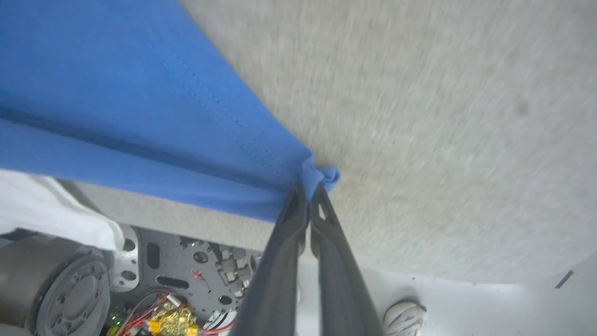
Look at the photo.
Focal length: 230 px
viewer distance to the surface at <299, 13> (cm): 8.5
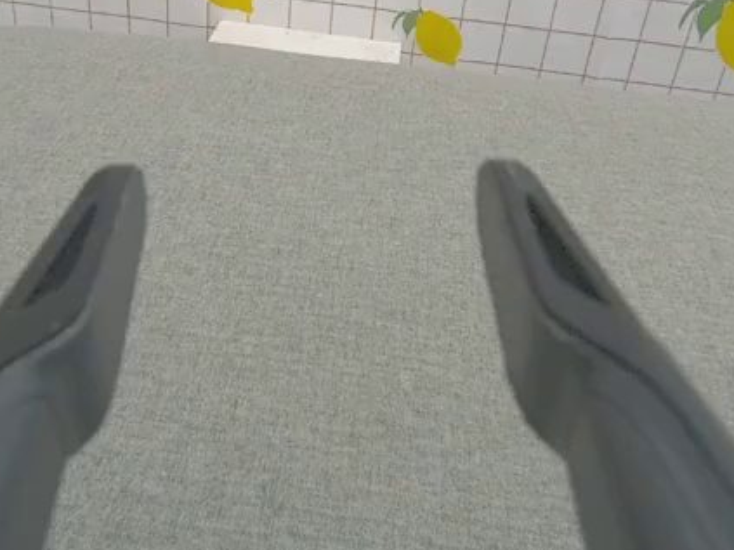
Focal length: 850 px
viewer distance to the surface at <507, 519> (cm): 23.6
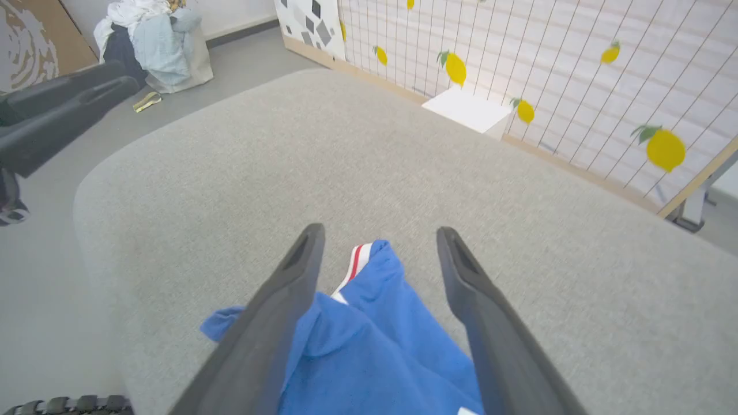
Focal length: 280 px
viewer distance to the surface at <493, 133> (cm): 75.2
